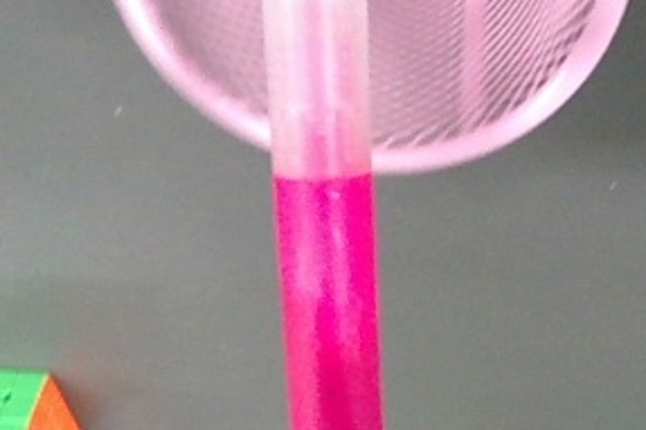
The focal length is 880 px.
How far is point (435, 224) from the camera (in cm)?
33.1
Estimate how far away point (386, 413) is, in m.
0.43
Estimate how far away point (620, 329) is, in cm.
37.1
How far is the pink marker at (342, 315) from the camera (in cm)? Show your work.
Real size: about 1.5 cm
Endpoints: (282, 317), (378, 315)
Size in the image = sqrt((378 - 282)^2 + (317 - 315)^2) = 96 px
Depth = focal length * real size / size in the image = 880 * 1.5 / 96 = 13.8 cm
